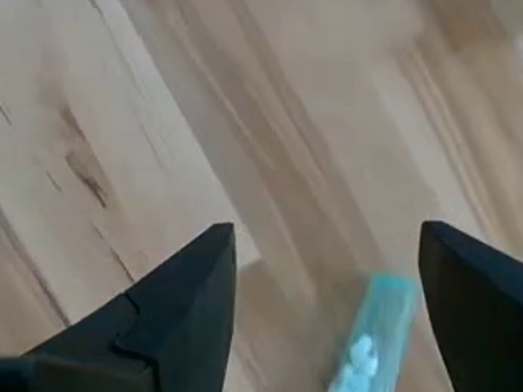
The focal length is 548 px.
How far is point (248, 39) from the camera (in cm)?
26.9
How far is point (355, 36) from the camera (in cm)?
27.5
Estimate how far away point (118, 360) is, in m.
0.056
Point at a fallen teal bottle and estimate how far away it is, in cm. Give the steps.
Location: (372, 369)
Endpoints: (346, 341), (403, 355)
Apparent size = sqrt((403 - 346)**2 + (355 - 341)**2) = 59 px
Real size ~ 2.7 cm
Depth = focal length * real size / apparent size = 548 * 2.7 / 59 = 25.1 cm
